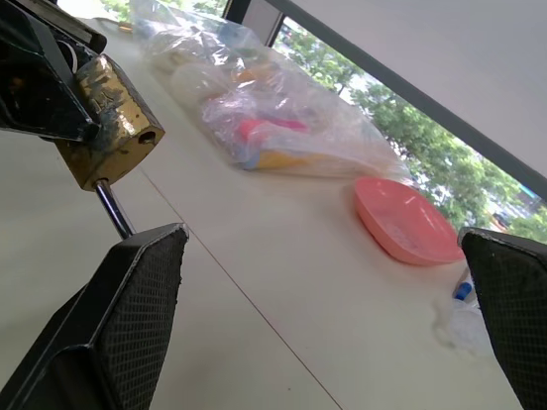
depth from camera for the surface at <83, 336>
around 5.5 centimetres
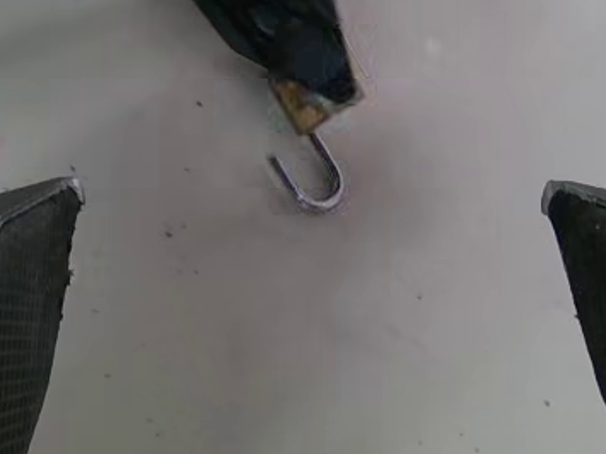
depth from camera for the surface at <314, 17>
around 16.1 centimetres
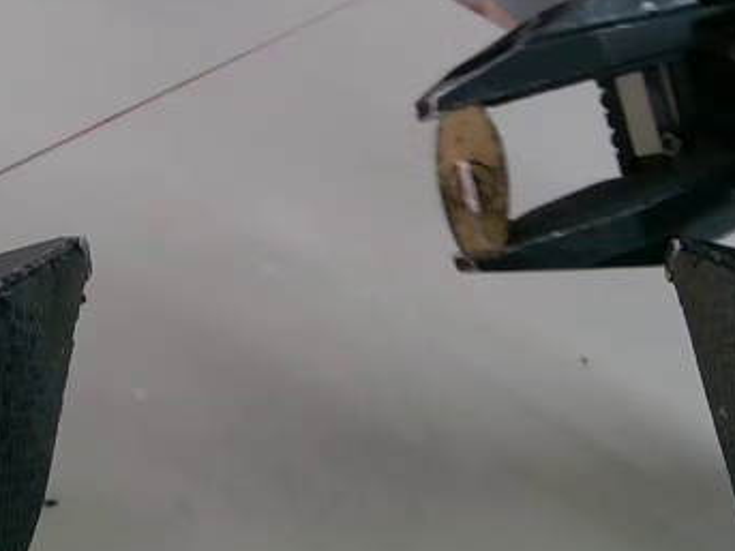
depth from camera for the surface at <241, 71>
around 45.4 centimetres
